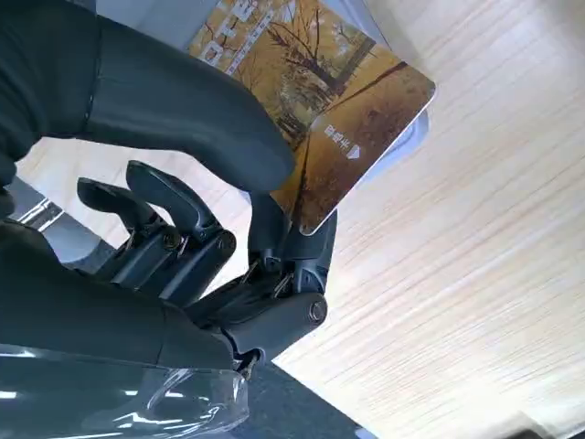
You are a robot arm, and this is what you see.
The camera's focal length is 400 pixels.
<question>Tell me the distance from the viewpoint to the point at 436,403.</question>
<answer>Its depth is about 30.2 centimetres.</answer>
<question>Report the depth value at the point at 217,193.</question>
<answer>I'd say 21.6 centimetres.</answer>
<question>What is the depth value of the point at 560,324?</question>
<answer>Depth: 25.7 centimetres.</answer>
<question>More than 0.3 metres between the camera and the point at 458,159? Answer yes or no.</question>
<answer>no</answer>
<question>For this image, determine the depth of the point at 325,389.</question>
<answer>The point at 325,389 sits about 29.8 centimetres away.</answer>
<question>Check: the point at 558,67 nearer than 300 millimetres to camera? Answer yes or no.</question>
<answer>yes</answer>
